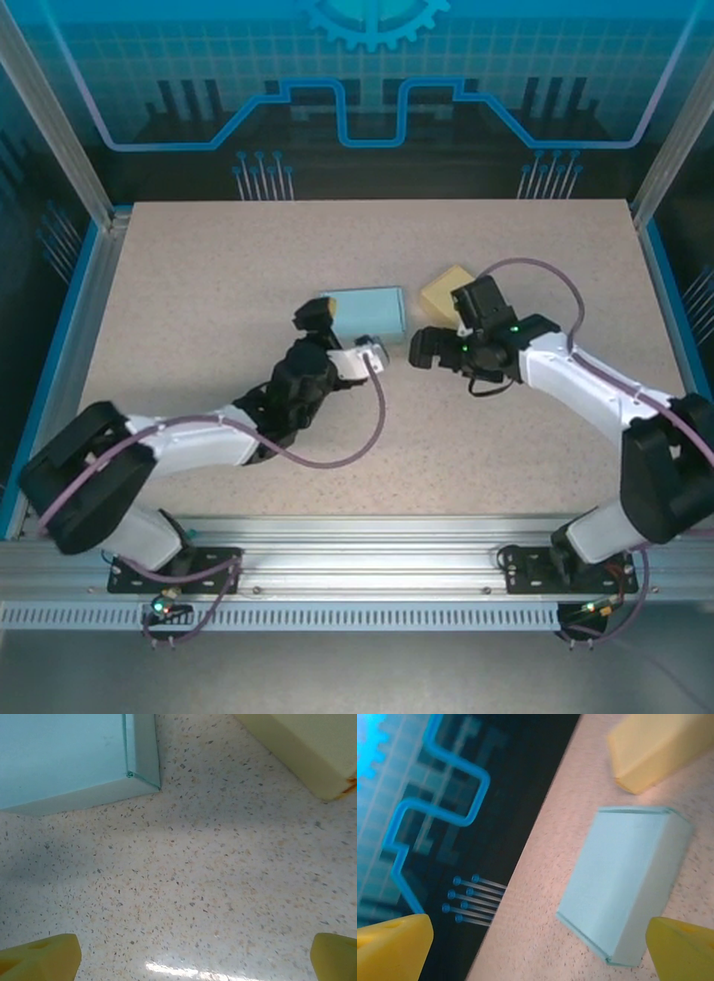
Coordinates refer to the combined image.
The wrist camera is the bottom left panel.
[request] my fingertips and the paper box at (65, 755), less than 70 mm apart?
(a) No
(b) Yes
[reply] (a)
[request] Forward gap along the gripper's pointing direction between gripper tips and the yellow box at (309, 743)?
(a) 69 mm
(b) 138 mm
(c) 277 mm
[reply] (a)
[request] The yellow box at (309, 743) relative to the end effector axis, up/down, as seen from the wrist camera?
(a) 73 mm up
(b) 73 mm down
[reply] (a)
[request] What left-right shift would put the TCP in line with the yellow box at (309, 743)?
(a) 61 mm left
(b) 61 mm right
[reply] (b)
